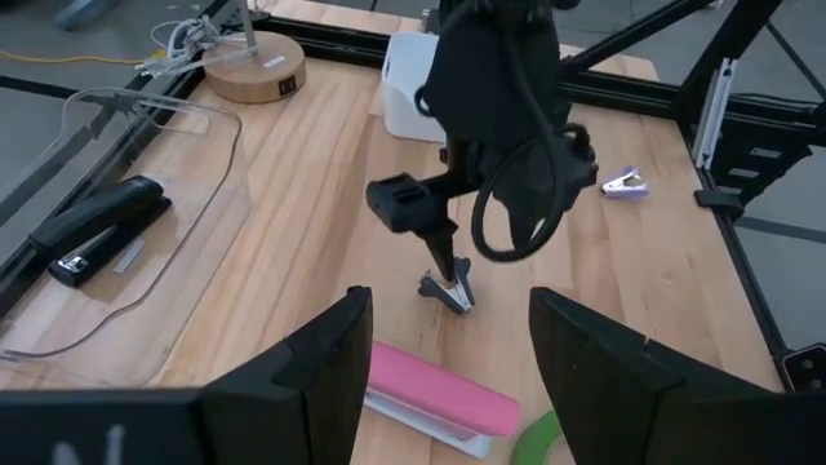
Homework: in the wrist camera image, how far above or below the gripper axis is the pink stapler @ (448,407)? -> Around 15.4 cm down, I think.
Please give the three-axis offset from the jaws to the green tape. -> Move 8.8 cm right, 20.5 cm down and 16.0 cm forward.
How far are the tips of the gripper jaws from the black stapler @ (119,212)? -> Around 41.8 cm, I'd say.
How much farther forward along the gripper's pointing direction is the pink stapler @ (448,407) than the fingertips? -> Approximately 13.4 cm.
